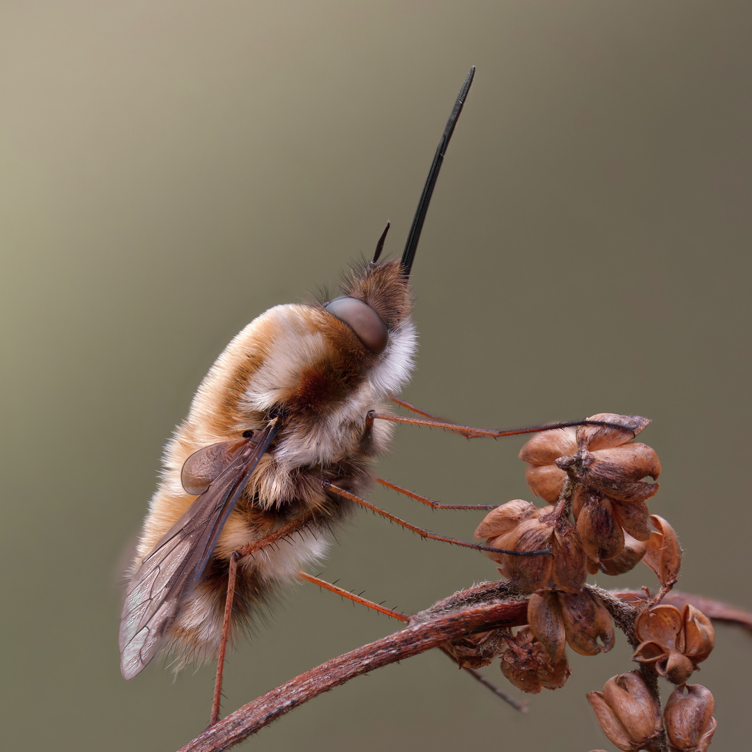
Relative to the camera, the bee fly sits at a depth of 3cm.
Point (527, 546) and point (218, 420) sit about 1cm from each other.
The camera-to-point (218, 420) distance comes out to 3cm.
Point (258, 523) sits 3cm from the camera.
